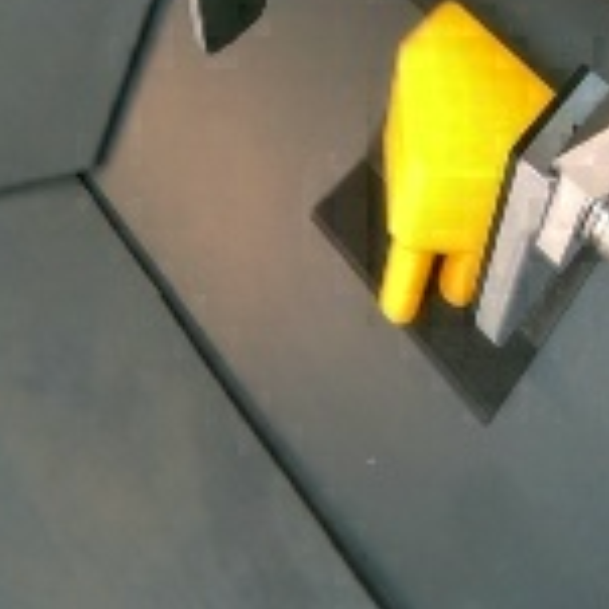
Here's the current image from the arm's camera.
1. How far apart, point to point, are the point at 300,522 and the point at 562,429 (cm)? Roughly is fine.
Close to 16 centimetres.
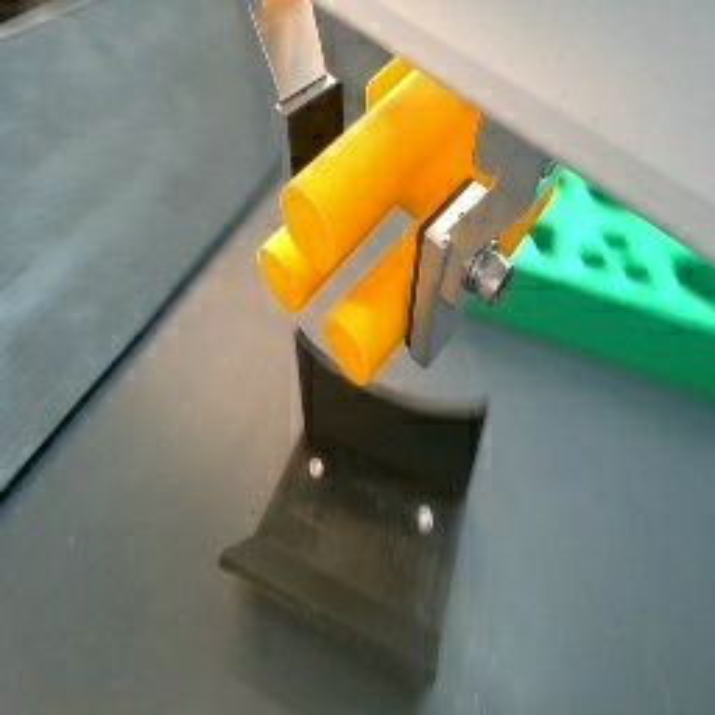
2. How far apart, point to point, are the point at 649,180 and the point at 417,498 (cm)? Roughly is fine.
Close to 24 centimetres.
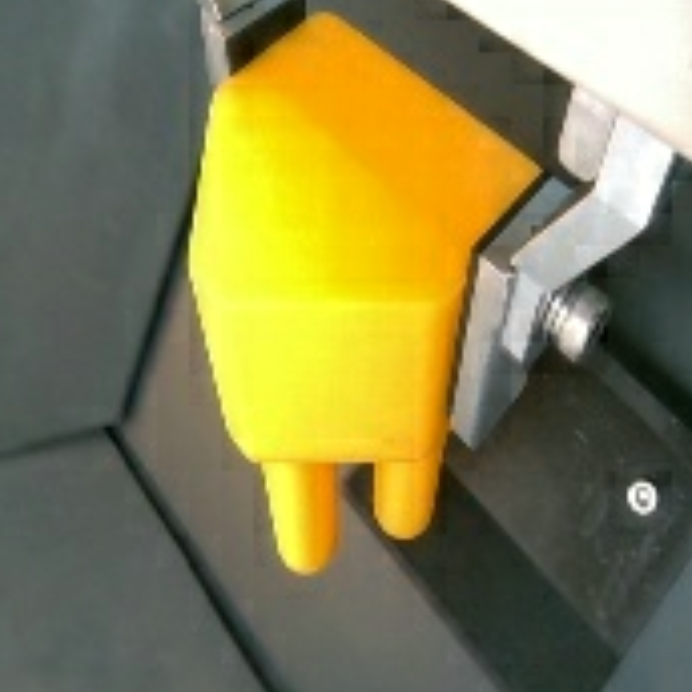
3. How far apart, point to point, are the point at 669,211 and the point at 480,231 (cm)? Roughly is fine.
Close to 16 centimetres.
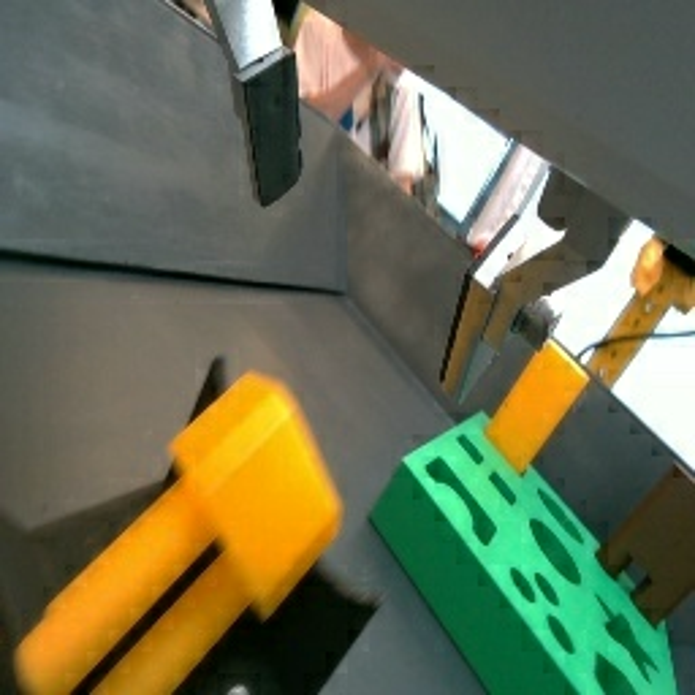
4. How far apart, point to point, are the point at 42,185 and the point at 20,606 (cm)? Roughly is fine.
Close to 25 centimetres.
